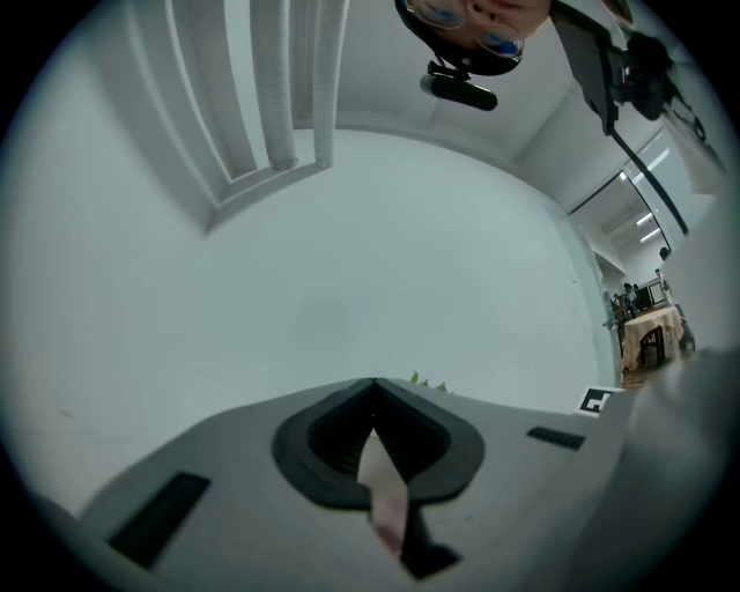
Out of point (258, 156) and point (435, 174), the one further from the camera is point (435, 174).
Of point (296, 154) and point (276, 300), the one with the larger depth is point (296, 154).
The Euclidean distance from point (276, 300) to point (435, 174) measures 108.6 centimetres.
A string stretched from point (496, 200) to point (309, 242) would measure 119.0 centimetres.
Measured from the camera, point (467, 143) is 134.4 centimetres away.
Comparing how far point (309, 242) and point (496, 200) are from the camera, the farther is point (496, 200).
Between point (467, 143) and point (296, 154), the distance is 171.9 centimetres.
